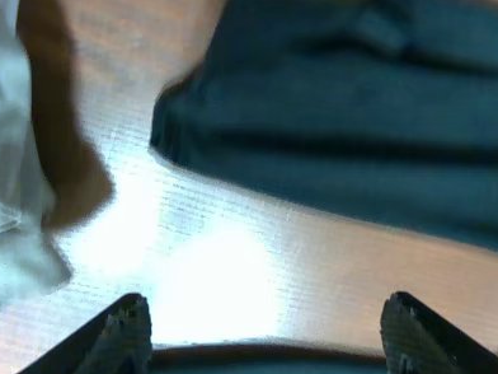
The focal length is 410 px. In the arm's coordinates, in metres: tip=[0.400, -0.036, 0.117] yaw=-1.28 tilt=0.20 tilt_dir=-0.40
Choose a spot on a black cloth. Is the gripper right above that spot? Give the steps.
Black cloth: at (418, 110)
Where the gripper would land: (235, 159)
Error right in the picture ~ 0.097 m
Error up in the picture ~ 0.025 m
Picture right, in the arm's axes = (cos(yaw), sin(yaw)) = (cos(-1.28), sin(-1.28)) = (0.287, -0.958)
Picture up, in the arm's axes = (-sin(yaw), cos(yaw)) = (0.958, 0.287)
Move = error right * picture right + error up * picture up = 0.097 * (0.287, -0.958) + 0.025 * (0.958, 0.287) = (0.052, -0.086) m
Goal = tip + move = (0.400, -0.036) + (0.052, -0.086) = (0.452, -0.122) m
Length of the move = sqrt(0.052**2 + (-0.086)**2) = 0.100 m
Lined up (within 0.02 m)? 0.100 >= 0.02, so no
